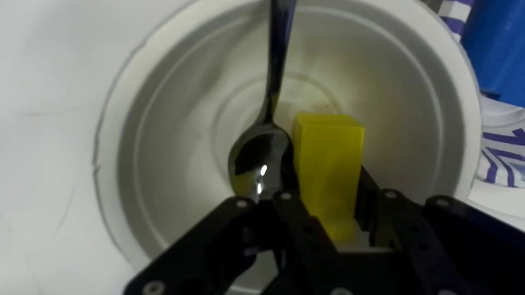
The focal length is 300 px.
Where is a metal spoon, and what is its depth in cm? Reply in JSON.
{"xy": [261, 170], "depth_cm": 15.6}
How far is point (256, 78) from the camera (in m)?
0.15
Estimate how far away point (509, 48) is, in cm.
15.4
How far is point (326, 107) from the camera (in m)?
0.16
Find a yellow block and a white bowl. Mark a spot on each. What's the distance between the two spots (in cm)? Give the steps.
Yellow block: at (329, 134), depth ≈ 14.0 cm
White bowl: at (378, 66), depth ≈ 14.0 cm
Difference across the image ≈ 3.9 cm
Depth difference = 14.0 − 14.0 = 0.0 cm
Distance = √(difference across the image² + depth difference²) = √(3.9² + 0.0²) = 3.9 cm
